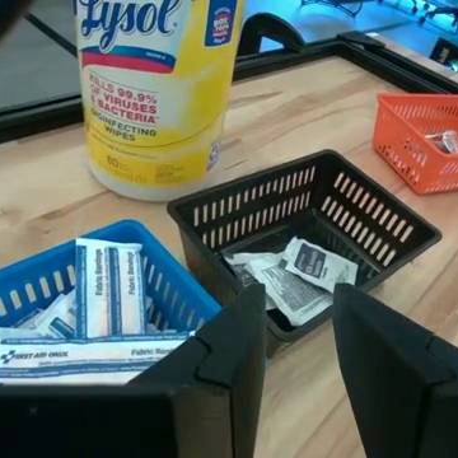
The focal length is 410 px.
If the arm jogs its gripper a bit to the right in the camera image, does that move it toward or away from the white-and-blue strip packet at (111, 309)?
away from

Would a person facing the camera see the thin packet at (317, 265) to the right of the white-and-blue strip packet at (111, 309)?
no

